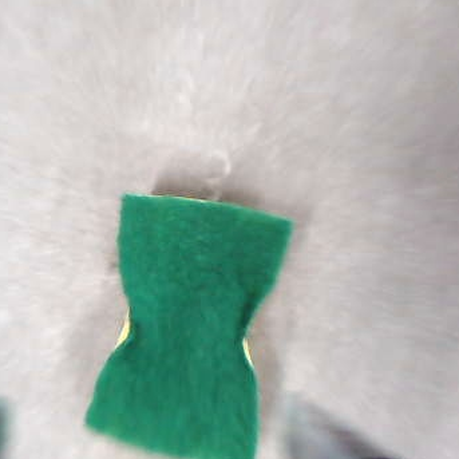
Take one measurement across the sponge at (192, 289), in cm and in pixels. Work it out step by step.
True size ≈ 9.7 cm
Edges: (167, 456), (207, 200)
Size in pixels = √((207 − 167)² + (456 − 200)²) = 259 px
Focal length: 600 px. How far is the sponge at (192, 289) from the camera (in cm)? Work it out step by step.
Distance = focal length × true size / size in pixels = 600 × 9.7 / 259 = 22.5 cm
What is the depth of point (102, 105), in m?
0.270
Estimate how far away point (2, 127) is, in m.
0.273
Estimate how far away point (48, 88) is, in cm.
27.2
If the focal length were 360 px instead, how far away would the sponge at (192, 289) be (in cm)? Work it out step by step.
Distance = focal length × true size / size in pixels = 360 × 9.7 / 259 = 13.5 cm
